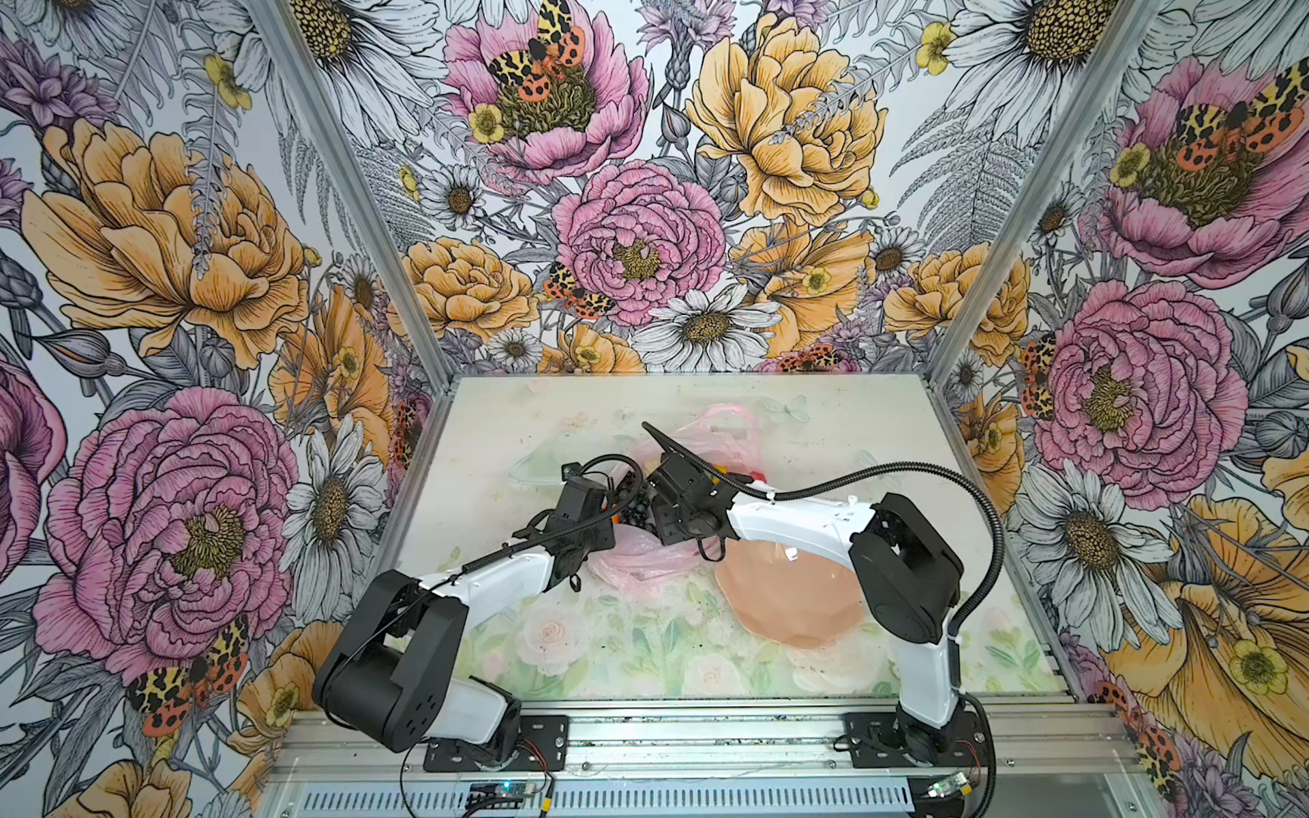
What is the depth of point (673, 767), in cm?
74.4
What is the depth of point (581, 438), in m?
1.132
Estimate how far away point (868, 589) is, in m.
0.525
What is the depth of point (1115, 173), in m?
0.782
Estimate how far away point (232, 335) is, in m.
0.669
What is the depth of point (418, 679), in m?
0.434
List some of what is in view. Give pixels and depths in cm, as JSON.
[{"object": "aluminium front rail frame", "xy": [628, 749], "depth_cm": 76.3}]
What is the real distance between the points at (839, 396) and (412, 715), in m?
1.043
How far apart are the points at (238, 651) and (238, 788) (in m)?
0.179
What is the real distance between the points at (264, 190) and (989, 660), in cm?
129.9
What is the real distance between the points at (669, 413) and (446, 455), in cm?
49.2
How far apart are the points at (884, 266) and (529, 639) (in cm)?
97.0
